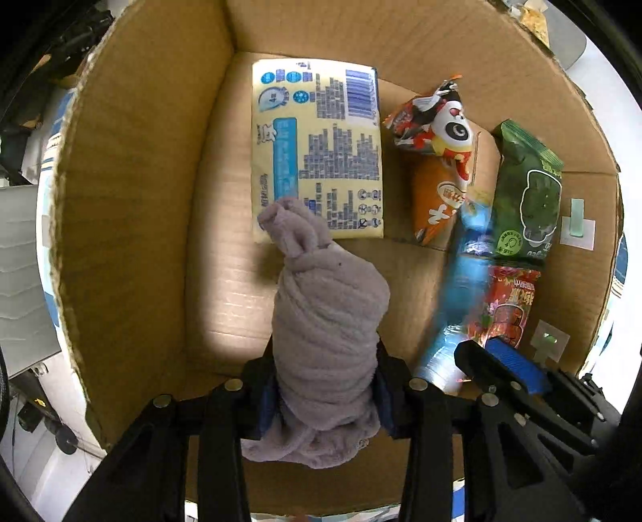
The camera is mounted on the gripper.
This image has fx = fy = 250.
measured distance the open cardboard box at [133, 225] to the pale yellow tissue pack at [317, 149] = 0.080 m.
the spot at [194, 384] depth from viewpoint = 0.148 m.
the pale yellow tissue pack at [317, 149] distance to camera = 0.093 m.
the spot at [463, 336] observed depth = 0.159 m.
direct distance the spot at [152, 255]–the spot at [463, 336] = 0.203 m.
